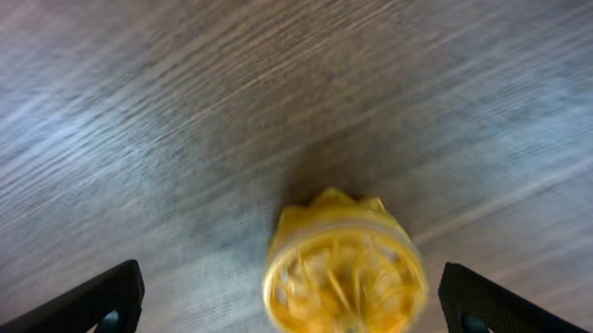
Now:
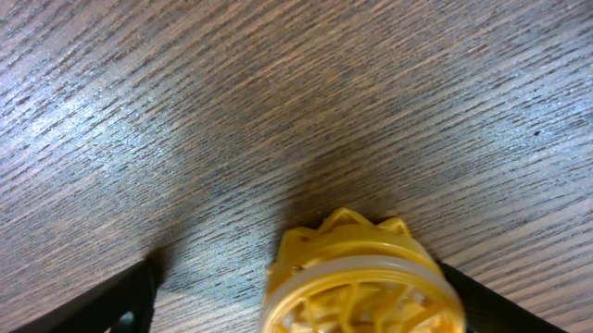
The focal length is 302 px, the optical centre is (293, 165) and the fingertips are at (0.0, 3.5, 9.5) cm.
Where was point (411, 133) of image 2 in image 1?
[382, 126]
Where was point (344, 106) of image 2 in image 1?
[328, 104]
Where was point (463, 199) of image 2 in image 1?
[427, 182]
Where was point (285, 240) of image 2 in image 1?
[283, 218]
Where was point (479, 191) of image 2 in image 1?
[440, 176]
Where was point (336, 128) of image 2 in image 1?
[322, 122]
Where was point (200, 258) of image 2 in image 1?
[208, 232]
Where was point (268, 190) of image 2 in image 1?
[267, 173]
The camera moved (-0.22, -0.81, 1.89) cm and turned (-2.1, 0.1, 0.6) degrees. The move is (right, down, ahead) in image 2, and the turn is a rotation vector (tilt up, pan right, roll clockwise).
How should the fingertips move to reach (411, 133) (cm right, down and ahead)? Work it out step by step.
Same point in image 1: (382, 126)
Lens distortion: small
Corrected for the turn = (382, 126) rotated by (2.1, -0.1, -0.6) degrees = (381, 114)
Disparity in x = 381 − 411 = -30 px
Pixels from centre = 381 − 293 = 88 px
Depth = (focal length × move right − pixels from centre × move ahead) / disparity = (302 × (-0.22) − 88 × 1.89) / (-30) = (-66.44 − 166.32) / (-30) = -232.76 / (-30) = 7.8 cm
Right of the camera = (x − centre x) × depth / focal length = (411 − 293) × 7.8 / 302 = 3.0 cm
Down from the camera = (y − centre y) × depth / focal length = (133 − 165) × 7.8 / 302 = -0.8 cm
From the fingertips = (right, down, depth) − fingertips = (3.0, -0.8, 7.8) − (0.0, 3.5, 9.5) = (3.0, -4.3, -1.7) cm
Between the fingers? no
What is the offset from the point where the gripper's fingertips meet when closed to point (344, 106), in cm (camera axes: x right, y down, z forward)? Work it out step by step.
Same point in image 1: (328, 104)
Lens distortion: small
Corrected for the turn = (328, 104) rotated by (2.1, -0.1, -0.6) degrees = (327, 92)
Disparity in x = 327 − 344 = -17 px
Pixels from centre = 327 − 293 = 34 px
Depth = (focal length × move right − pixels from centre × move ahead) / disparity = (302 × (-0.22) − 34 × 1.89) / (-17) = (-66.44 − 64.26) / (-17) = -130.7 / (-17) = 7.7 cm
Right of the camera = (x − centre x) × depth / focal length = (344 − 293) × 7.7 / 302 = 1.3 cm
Down from the camera = (y − centre y) × depth / focal length = (106 − 165) × 7.7 / 302 = -1.5 cm
From the fingertips = (right, down, depth) − fingertips = (1.3, -1.5, 7.7) − (0.0, 3.5, 9.5) = (1.3, -5.0, -1.8) cm
Between the fingers? no
